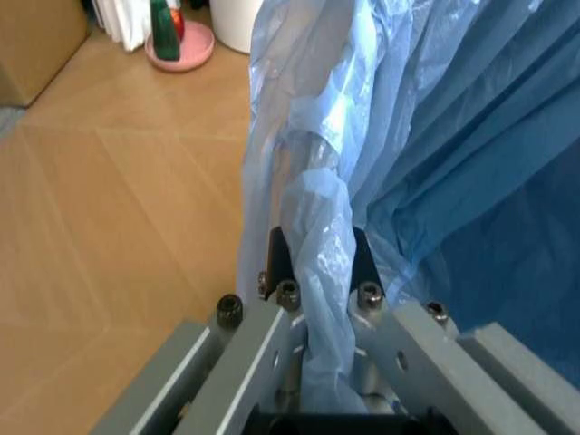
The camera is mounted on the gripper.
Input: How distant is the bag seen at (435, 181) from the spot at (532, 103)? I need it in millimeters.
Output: about 73 millimeters
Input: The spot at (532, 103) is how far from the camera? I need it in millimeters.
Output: about 180 millimeters
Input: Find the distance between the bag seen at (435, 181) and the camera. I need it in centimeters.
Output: about 23.9 centimeters
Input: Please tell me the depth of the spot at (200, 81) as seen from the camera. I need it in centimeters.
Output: about 89.2 centimeters
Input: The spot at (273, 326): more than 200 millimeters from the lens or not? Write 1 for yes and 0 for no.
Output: 0
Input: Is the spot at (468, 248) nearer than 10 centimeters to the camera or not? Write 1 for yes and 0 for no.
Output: 0
